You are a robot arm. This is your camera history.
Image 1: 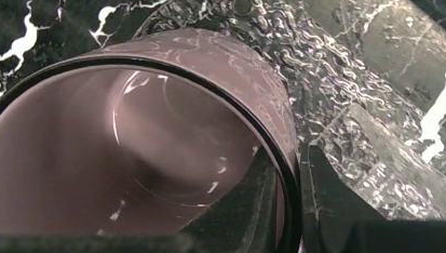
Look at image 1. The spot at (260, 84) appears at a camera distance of 14.5 cm.
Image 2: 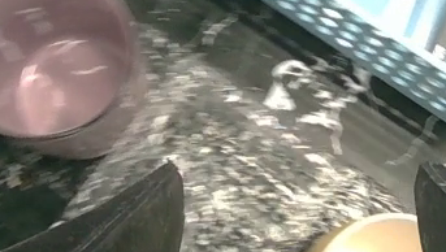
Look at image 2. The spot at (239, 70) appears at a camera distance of 37.9 cm.
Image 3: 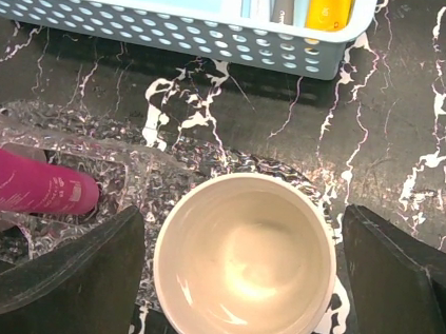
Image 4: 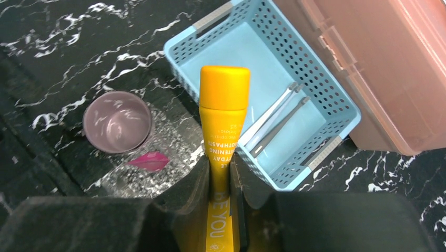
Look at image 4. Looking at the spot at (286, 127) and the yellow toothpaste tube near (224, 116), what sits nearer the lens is the yellow toothpaste tube near (224, 116).
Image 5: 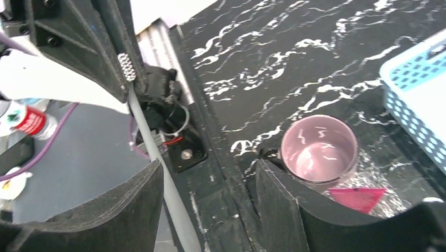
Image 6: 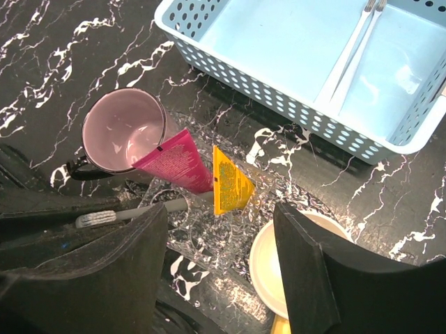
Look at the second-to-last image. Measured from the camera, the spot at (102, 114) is 65.8 cm away.
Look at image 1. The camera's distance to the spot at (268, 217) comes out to 8.9 cm.
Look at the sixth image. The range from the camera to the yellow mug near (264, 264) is 22.7 cm.
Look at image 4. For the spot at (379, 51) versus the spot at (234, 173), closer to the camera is the spot at (234, 173).
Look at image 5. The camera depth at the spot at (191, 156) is 50.4 cm.
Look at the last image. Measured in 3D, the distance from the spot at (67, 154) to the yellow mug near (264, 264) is 31.1 cm.
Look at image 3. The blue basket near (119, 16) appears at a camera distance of 29.0 cm.
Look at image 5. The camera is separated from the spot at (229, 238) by 42.3 cm.
